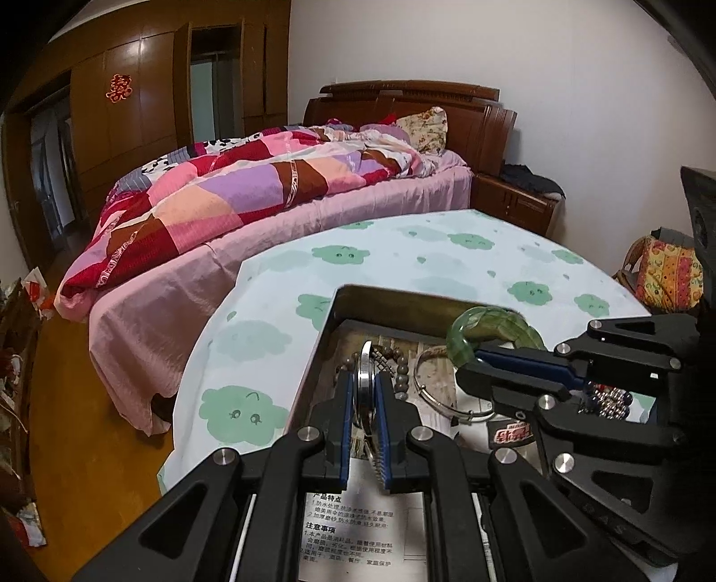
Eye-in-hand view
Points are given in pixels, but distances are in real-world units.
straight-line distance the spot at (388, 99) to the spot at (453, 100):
2ft
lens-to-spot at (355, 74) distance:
6ft
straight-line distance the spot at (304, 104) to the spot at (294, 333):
11ft
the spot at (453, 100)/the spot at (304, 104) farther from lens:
the spot at (304, 104)
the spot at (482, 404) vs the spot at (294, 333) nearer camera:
the spot at (482, 404)
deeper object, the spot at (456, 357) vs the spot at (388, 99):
the spot at (388, 99)
